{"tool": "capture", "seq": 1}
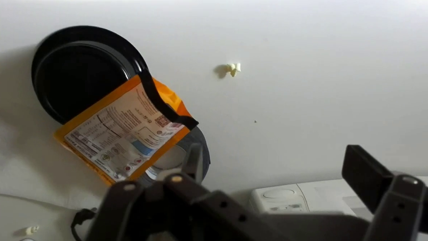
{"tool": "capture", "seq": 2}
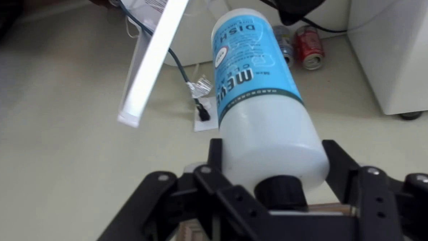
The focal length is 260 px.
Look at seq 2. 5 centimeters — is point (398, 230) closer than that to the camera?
no
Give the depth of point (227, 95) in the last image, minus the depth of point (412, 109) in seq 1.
-36.9 centimeters
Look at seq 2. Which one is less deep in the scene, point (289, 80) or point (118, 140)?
point (289, 80)
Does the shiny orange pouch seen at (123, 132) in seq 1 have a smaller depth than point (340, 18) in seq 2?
yes
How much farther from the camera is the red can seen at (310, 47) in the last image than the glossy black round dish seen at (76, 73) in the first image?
28.2 centimeters
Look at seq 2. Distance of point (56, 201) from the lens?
~72.2 centimeters
